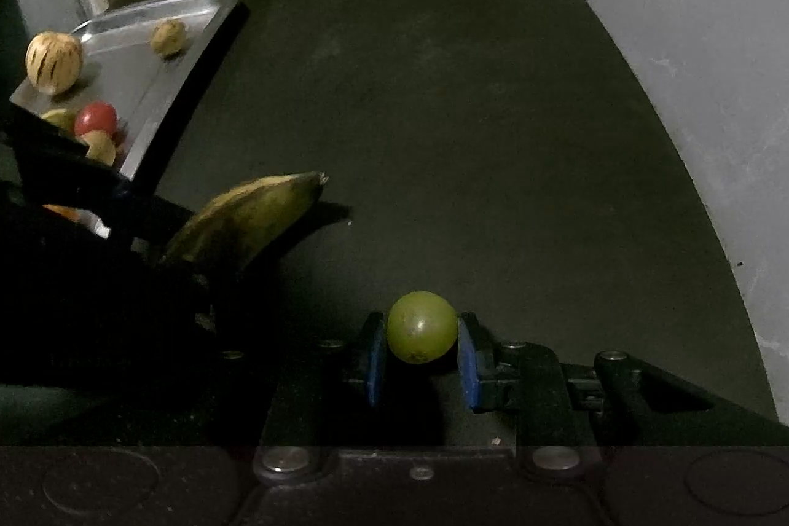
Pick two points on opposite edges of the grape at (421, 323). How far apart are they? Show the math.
Real span ~ 2.4 cm
Opposite edges: (421, 290), (421, 364)
Apparent span = 364 - 290 = 74 px
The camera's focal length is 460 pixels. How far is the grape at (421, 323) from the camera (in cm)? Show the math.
Distance = focal length * real span / apparent span = 460 * 2.4 / 74 = 14.9 cm
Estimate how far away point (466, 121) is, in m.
0.249
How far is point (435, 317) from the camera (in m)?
0.143
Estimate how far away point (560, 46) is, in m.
0.302
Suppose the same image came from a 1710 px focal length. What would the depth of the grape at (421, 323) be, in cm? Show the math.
Distance = focal length * real span / apparent span = 1710 * 2.4 / 74 = 55.5 cm
